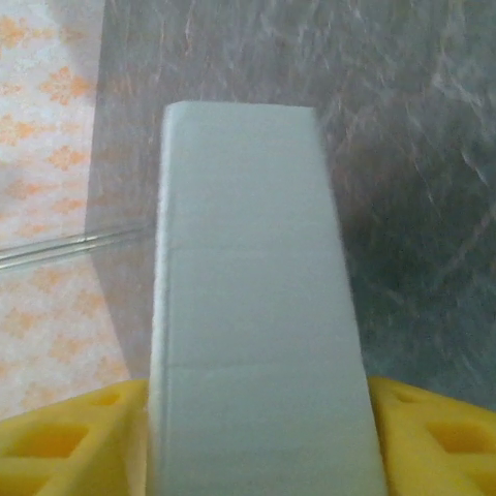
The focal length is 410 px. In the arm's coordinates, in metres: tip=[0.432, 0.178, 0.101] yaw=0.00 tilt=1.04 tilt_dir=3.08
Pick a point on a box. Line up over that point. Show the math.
Box: pixel (250, 310)
Going straight down, the gripper lands at: (470, 301)
Gap right in the picture: about 0.003 m
Gap up in the picture: about 0.025 m (measured in the arm's xy plane; from this camera angle, the point appears below the landing spot)
Picture right, in the arm's axes = (cos(yaw), sin(yaw)) = (cos(0.00), sin(0.00)) = (1.000, 0.000)
Picture up, in the arm's axes = (-sin(yaw), cos(yaw)) = (0.000, 1.000)
Move = gap right * picture right + gap up * picture up = 0.003 * (1.000, 0.000) + 0.025 * (0.000, 1.000) = (0.003, 0.025) m
Goal = tip + move = (0.432, 0.178) + (0.003, 0.025) = (0.435, 0.203) m
Length of the move = sqrt(0.003^2 + 0.025^2) = 0.025 m
Already lined up (within 0.02 m)? 0.025 >= 0.02, so no
